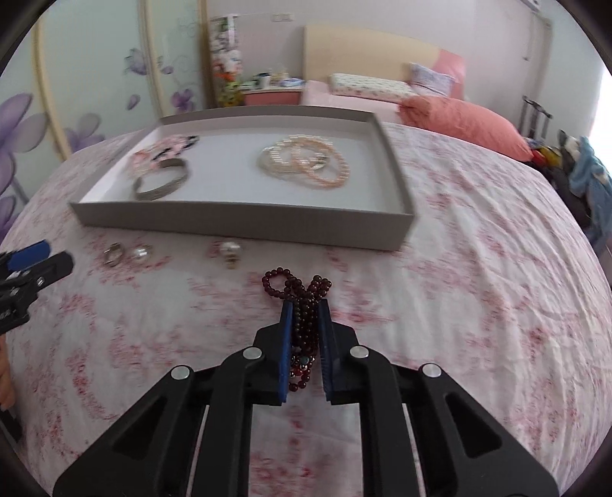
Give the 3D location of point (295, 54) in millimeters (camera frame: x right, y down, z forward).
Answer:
(-84, -1674, 1529)

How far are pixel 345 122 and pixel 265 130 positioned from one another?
10.6 cm

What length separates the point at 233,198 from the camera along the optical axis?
0.636ft

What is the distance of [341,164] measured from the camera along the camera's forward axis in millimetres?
215

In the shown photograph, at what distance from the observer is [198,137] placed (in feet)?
0.913

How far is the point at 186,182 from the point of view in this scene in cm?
21.1

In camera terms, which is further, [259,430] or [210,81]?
[210,81]

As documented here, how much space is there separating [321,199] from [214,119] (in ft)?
0.732

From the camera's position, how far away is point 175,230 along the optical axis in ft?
0.538

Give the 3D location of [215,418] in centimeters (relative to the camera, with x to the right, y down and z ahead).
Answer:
(-2.4, 4.6, 4.8)

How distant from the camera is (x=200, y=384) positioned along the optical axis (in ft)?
0.217

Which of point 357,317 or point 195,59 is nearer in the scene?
point 357,317

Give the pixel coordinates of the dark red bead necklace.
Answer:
(301, 294)

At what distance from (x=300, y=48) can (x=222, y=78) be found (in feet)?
2.361

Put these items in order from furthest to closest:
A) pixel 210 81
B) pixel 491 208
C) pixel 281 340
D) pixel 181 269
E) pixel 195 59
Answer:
pixel 210 81 → pixel 195 59 → pixel 491 208 → pixel 181 269 → pixel 281 340

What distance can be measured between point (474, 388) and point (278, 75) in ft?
7.141

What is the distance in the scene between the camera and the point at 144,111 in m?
1.002

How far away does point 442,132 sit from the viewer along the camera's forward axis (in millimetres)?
849
